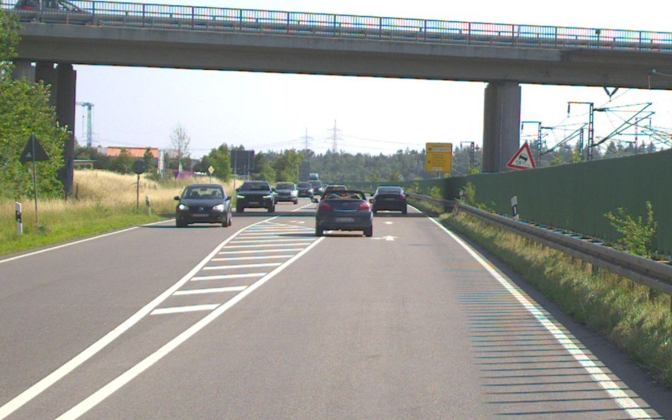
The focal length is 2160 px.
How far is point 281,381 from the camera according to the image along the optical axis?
17.1 m

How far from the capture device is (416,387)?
1656 cm

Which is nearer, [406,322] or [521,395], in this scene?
[521,395]

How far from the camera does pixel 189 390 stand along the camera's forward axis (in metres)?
16.4

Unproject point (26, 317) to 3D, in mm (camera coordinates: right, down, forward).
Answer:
(-3453, 1198, 24378)

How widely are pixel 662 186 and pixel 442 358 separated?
8074 millimetres

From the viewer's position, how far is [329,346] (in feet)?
68.2

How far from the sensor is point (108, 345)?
20.6 metres

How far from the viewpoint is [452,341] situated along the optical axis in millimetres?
21158

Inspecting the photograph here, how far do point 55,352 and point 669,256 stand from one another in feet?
28.5

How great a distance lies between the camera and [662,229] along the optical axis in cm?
2634

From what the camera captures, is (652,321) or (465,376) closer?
(465,376)

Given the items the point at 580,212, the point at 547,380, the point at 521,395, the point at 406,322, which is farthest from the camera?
the point at 580,212

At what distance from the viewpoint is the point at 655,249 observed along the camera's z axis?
1000 inches

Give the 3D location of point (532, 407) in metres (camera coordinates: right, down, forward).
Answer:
(1.38, 1.38, 15.15)

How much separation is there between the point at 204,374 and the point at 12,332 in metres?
5.09

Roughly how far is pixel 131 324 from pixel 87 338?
7.52ft

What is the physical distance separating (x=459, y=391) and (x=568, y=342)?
5092 mm

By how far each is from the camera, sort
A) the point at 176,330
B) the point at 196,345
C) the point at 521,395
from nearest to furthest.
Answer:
the point at 521,395, the point at 196,345, the point at 176,330

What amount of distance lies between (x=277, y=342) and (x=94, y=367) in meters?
3.17

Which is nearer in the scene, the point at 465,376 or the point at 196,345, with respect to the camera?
the point at 465,376

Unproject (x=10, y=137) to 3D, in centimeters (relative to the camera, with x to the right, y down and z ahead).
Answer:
(-987, -218, 6609)

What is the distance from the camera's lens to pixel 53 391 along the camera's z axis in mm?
15954
